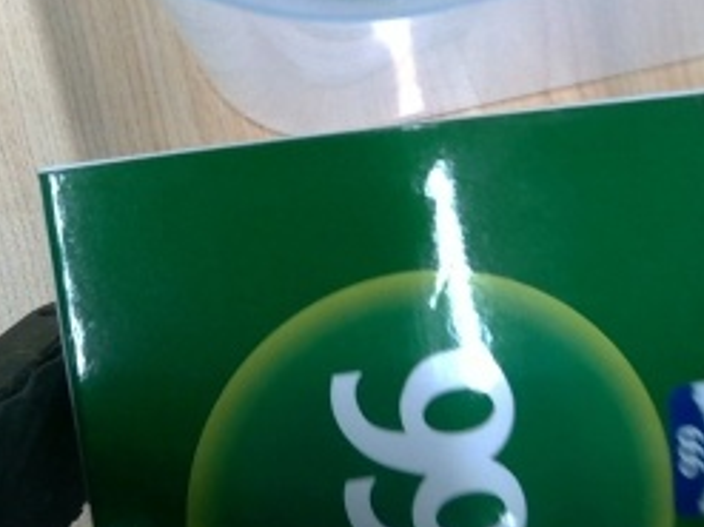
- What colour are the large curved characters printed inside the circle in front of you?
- The large characters are white.
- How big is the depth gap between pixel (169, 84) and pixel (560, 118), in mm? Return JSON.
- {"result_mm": 73}
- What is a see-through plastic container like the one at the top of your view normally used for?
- It is normally used for holding or storing things.
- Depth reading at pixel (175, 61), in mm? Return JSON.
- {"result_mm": 141}
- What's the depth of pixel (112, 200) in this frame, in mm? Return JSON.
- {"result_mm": 63}
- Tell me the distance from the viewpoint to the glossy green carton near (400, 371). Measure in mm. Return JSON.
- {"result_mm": 67}
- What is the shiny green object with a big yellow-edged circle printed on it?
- A glossy cardboard box
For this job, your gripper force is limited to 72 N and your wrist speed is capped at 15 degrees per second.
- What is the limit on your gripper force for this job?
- My gripper force is limited to 72 N.
